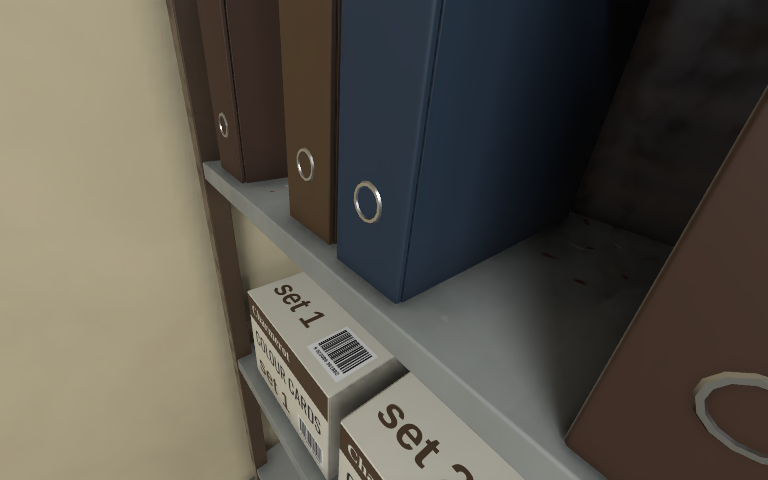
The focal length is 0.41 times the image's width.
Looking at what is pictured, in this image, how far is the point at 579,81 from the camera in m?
0.254

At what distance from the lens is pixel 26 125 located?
0.364m

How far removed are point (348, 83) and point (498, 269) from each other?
17.7 cm

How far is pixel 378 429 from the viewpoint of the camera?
0.345 m

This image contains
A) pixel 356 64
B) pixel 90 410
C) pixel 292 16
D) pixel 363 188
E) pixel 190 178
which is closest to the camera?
pixel 356 64

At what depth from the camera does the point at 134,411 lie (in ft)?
1.930

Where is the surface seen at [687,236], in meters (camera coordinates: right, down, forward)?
(0.086, -0.001, 0.093)

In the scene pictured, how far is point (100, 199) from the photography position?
43.4 centimetres

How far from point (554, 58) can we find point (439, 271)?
16.0 centimetres

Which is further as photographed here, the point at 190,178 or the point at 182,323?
the point at 182,323

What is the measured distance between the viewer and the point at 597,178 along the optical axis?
37.6 centimetres

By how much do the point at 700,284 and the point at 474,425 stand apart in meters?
0.118

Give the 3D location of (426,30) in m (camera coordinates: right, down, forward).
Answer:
(0.019, -0.091, 0.143)

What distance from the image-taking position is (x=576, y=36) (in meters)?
0.223

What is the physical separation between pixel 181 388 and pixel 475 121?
2.364ft

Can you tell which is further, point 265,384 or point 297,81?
point 265,384

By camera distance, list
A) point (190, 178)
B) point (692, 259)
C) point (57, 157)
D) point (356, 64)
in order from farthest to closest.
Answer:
point (190, 178) > point (57, 157) > point (356, 64) > point (692, 259)

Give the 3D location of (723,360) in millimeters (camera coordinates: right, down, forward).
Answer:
(96, 34, 93)

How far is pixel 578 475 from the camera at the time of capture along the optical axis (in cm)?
13.1

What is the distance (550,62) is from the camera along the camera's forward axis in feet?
0.706

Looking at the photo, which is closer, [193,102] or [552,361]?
[552,361]

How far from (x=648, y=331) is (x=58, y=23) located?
0.560m

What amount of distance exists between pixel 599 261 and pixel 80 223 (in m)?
0.606
